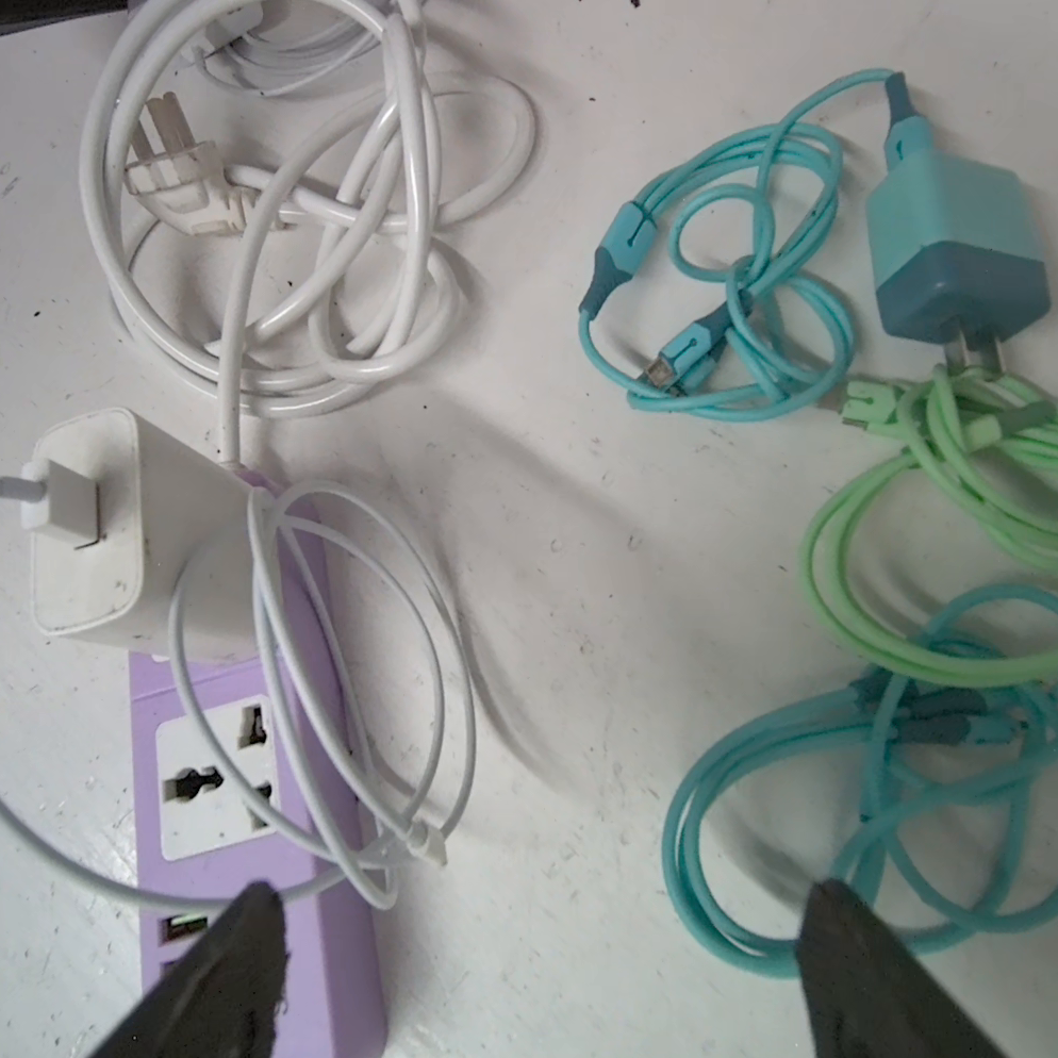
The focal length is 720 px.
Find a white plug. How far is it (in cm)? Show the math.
Position in the image: (178, 182)
Edges: (145, 207), (216, 149)
Size in pixels = sqrt((216 - 145)^2 + (207 - 149)^2) = 92 px
Actual size: about 3.3 cm
Distance from the camera = focal length * actual size / size in pixels = 720 * 3.3 / 92 = 25.8 cm
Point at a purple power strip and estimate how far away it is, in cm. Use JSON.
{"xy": [333, 1011], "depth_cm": 17.1}
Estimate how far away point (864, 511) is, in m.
0.195
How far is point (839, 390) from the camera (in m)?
0.227
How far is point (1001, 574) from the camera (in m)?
0.206
